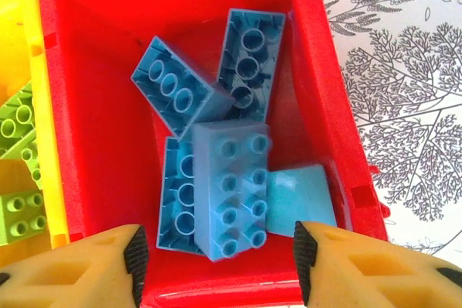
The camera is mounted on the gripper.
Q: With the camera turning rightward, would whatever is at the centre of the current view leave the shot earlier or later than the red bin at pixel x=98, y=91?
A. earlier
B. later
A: B. later
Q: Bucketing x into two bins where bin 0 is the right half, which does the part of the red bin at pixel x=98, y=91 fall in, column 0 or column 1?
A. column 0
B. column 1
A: B. column 1
